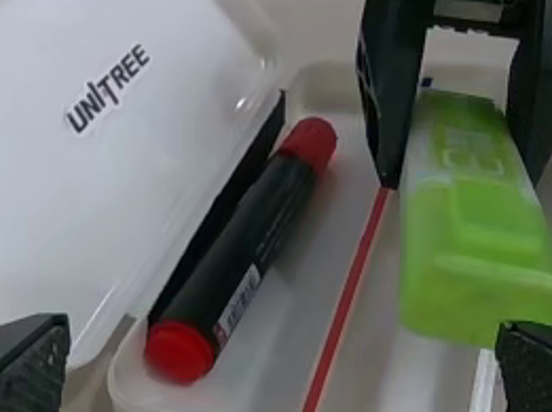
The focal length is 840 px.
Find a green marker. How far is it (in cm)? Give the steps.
Position in the image: (481, 267)
Opposite edges: (402, 217), (543, 220)
Size in the image = √((543 - 402)² + (220 - 217)²) = 141 px
Physical size ≈ 2.7 cm
Distance = focal length × physical size / size in the image = 840 × 2.7 / 141 = 16.1 cm
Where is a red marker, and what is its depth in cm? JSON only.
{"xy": [204, 311], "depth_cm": 20.5}
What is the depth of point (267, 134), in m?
0.278
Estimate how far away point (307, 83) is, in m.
0.326
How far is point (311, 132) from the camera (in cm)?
27.5
